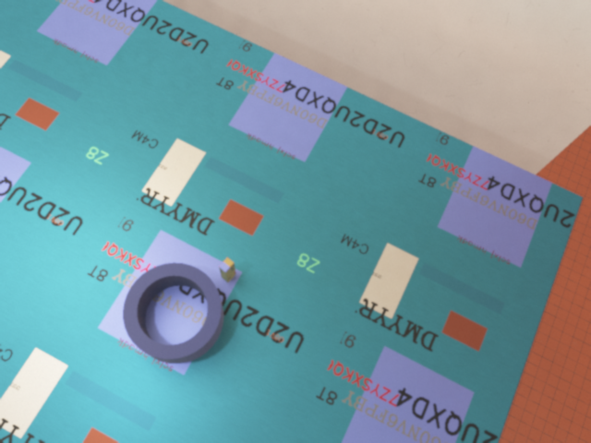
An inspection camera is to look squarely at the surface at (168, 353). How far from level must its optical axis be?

90°

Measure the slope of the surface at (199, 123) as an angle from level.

0°

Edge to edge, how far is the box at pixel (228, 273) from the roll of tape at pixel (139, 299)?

0.016 m

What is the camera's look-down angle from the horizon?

70°

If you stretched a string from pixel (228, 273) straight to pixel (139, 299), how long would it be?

0.101 m

